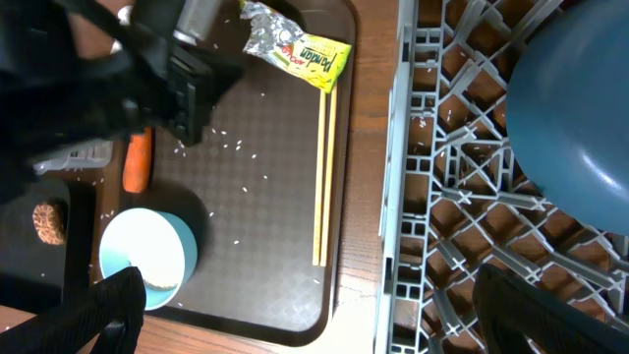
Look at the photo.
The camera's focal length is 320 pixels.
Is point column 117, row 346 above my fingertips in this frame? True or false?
False.
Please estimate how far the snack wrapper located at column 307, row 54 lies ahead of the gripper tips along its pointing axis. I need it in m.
About 0.316 m along the axis.
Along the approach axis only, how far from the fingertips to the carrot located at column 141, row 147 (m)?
Roughly 0.310 m.
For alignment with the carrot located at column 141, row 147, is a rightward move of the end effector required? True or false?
False.
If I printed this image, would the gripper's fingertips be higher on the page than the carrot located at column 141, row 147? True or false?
False.
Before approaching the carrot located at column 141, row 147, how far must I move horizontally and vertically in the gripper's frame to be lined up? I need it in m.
It's 0.220 m to the left and 0.064 m down in the gripper's frame.
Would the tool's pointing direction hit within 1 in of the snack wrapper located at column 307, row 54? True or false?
False.
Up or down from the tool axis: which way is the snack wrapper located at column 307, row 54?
Move up.
